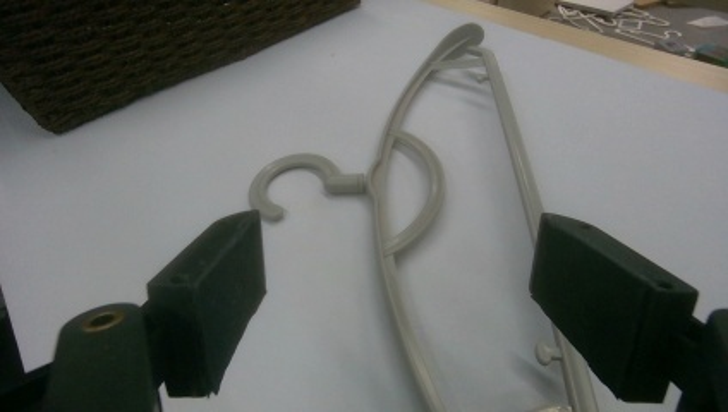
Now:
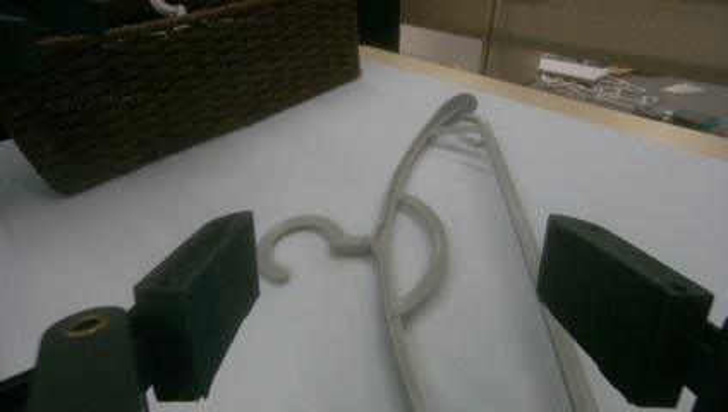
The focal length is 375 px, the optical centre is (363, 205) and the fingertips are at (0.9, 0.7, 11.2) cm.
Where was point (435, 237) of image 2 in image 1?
[432, 177]
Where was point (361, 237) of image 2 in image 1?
[356, 176]
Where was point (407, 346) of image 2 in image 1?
[399, 283]
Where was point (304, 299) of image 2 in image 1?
[299, 239]
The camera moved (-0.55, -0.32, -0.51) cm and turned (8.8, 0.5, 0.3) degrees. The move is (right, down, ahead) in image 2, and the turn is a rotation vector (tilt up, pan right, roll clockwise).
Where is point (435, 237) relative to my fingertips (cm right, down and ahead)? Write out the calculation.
Same point in image 1: (432, 177)
Lens distortion: small
Without the rotation = (432, 177) rotated by (-8.8, -0.5, -0.3) degrees = (429, 234)
Disparity in x = 429 − 435 = -6 px, too small to triangulate
Estimated depth ≈ 26.6 cm
Right of the camera = (x − centre x) × depth / focal length = (435 − 363) × 26.6 / 375 = 5.1 cm
Down from the camera = (y − centre y) × depth / focal length = (237 − 205) × 26.6 / 375 = 2.3 cm
Offset = (right, down, depth) − fingertips = (5.1, 2.3, 26.6) − (0.9, 0.7, 11.2) = (4.2, 1.6, 15.4) cm
Would the fingertips close on that exact spot? no
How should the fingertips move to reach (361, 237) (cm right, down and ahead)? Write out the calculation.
Same point in image 1: (356, 176)
Lens distortion: small
Without the rotation = (356, 176) rotated by (-8.8, -0.5, -0.3) degrees = (353, 234)
Disparity in x = 353 − 361 = -8 px, too small to triangulate
Estimated depth ≈ 26.4 cm
Right of the camera = (x − centre x) × depth / focal length = (361 − 363) × 26.4 / 375 = -0.1 cm
Down from the camera = (y − centre y) × depth / focal length = (237 − 205) × 26.4 / 375 = 2.3 cm
Offset = (right, down, depth) − fingertips = (-0.1, 2.3, 26.4) − (0.9, 0.7, 11.2) = (-1.0, 1.6, 15.2) cm
Would the fingertips close on that exact spot? no
